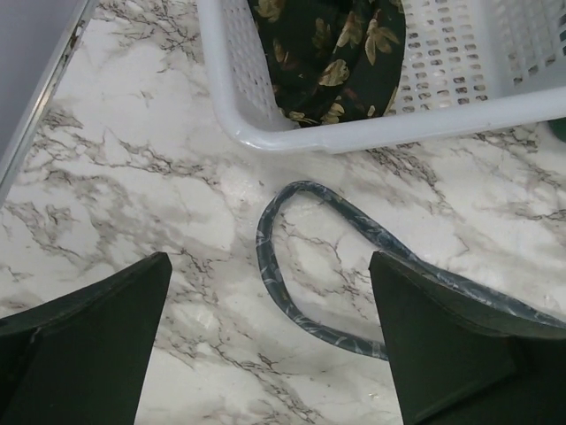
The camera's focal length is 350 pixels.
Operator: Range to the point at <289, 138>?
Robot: About 7.9 inches
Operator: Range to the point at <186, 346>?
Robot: About 11.6 inches
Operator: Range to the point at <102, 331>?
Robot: About 3.7 inches
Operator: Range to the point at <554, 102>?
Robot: About 7.5 inches
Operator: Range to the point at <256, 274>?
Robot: About 11.7 inches
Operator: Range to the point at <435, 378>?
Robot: About 3.4 inches
